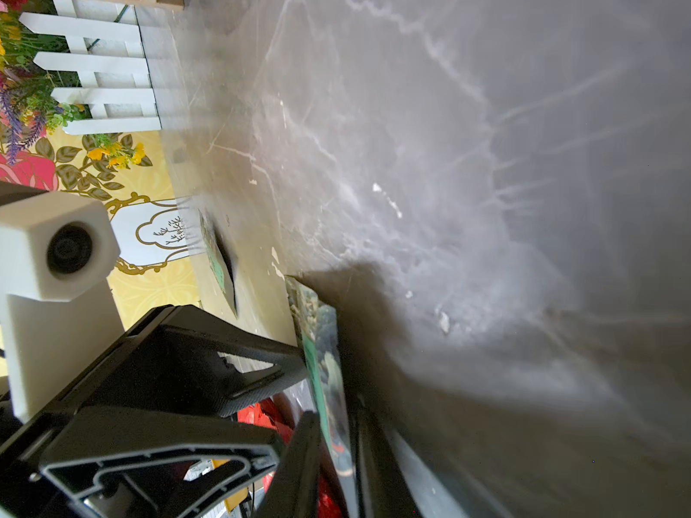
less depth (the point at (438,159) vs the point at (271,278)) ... point at (438,159)
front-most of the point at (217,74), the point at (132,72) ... point at (217,74)
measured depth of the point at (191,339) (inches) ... 6.2
